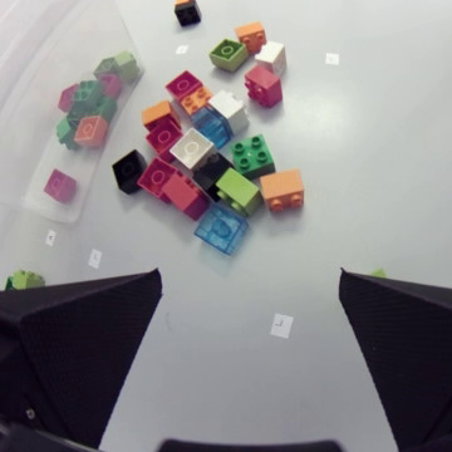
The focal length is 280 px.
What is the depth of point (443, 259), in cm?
20.6
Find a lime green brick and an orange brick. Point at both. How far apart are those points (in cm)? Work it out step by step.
Lime green brick: pixel (237, 190), depth ≈ 22.5 cm
Orange brick: pixel (281, 183), depth ≈ 21.9 cm
Offset in the image plane ≈ 3.5 cm
Depth offset = 22.5 - 21.9 = 0.6 cm
Straight-line distance = √(offset in the image plane² + depth offset²) = √(3.5² + 0.6²) = 3.6 cm
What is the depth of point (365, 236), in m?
0.226
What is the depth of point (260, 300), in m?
0.226
